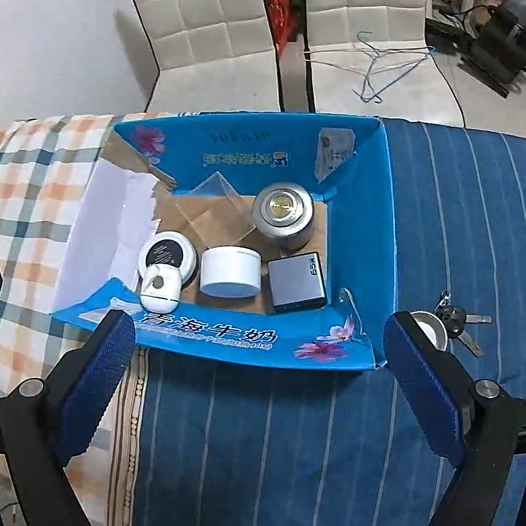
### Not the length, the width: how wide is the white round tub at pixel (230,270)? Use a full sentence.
A grasp on the white round tub at pixel (230,270) requires a jaw opening of about 64 millimetres.

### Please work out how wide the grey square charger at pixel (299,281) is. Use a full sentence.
Width-wise, the grey square charger at pixel (299,281) comes in at 58 millimetres.

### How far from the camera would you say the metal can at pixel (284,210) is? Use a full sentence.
The camera sees the metal can at pixel (284,210) at a depth of 380 millimetres.

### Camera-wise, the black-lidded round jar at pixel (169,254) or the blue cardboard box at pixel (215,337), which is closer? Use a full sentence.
Of the black-lidded round jar at pixel (169,254) and the blue cardboard box at pixel (215,337), the one in front from the camera's view is the blue cardboard box.

